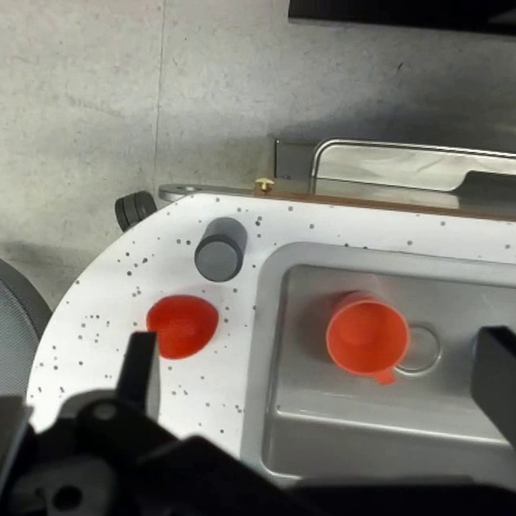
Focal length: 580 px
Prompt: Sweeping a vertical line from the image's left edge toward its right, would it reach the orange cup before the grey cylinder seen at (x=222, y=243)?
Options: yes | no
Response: no

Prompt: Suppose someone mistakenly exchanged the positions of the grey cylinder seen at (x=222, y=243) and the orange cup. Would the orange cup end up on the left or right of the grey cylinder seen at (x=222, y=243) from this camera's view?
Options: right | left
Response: left

